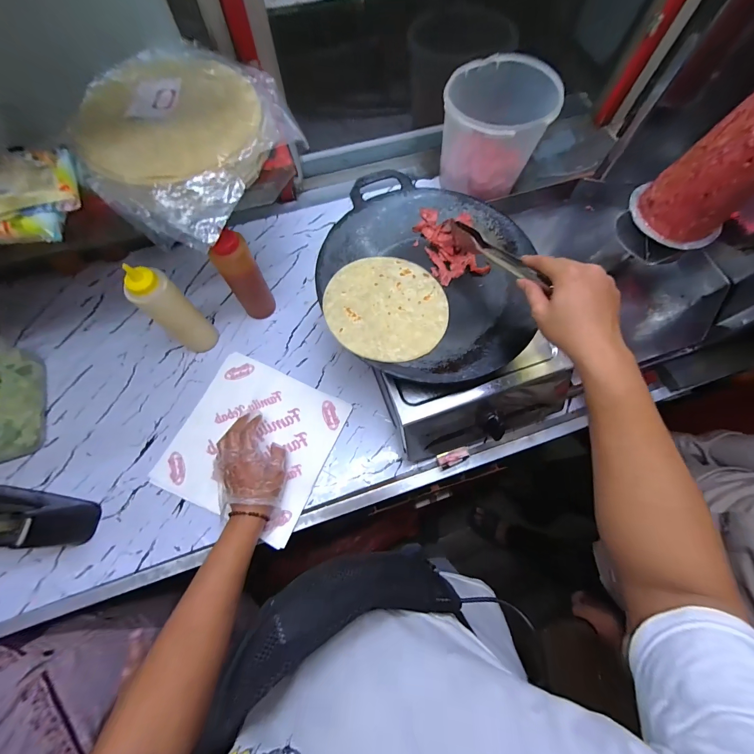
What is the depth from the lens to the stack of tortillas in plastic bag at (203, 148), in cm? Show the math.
Opposite edges: (266, 72), (127, 220)
True size across the view: about 25.3 cm
Size in pixels = sqrt((266 - 127)^2 + (220 - 72)^2) = 203 px
Focal length: about 330 px
Distance from the camera = focal length * true size / size in pixels = 330 * 25.3 / 203 = 41.1 cm
